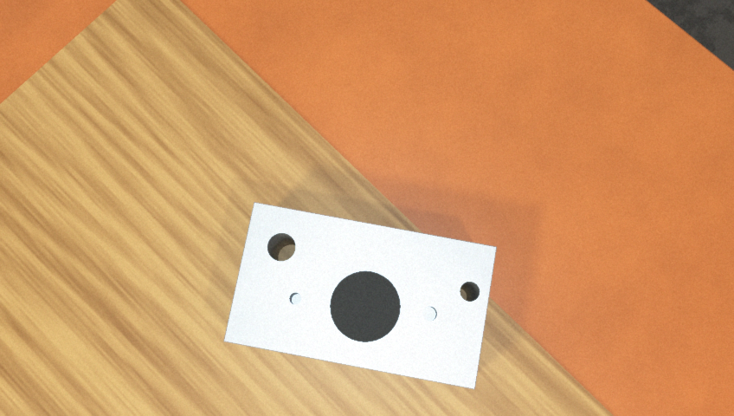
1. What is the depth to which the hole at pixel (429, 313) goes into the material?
~0.8 cm
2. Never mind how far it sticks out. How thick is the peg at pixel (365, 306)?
~3.4 cm
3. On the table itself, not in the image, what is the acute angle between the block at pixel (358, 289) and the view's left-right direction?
~11 degrees
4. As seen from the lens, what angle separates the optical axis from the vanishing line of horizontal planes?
~80 degrees
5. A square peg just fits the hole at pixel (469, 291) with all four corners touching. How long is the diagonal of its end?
~1.0 cm
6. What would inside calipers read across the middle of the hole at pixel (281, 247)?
~1.4 cm
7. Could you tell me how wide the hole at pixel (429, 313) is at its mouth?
~0.7 cm
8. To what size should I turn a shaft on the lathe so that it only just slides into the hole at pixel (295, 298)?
~0.6 cm
